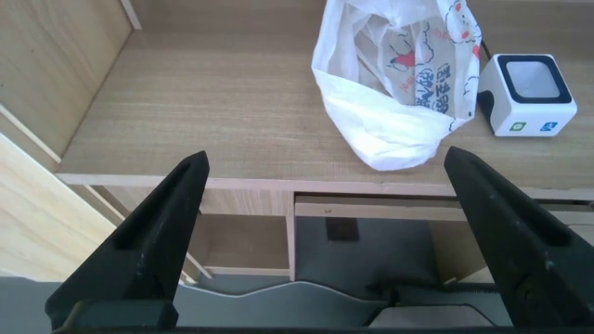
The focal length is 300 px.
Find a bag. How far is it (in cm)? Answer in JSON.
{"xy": [399, 83], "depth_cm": 49.8}
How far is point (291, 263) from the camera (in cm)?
82.9
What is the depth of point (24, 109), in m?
0.358
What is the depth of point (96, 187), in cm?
47.7
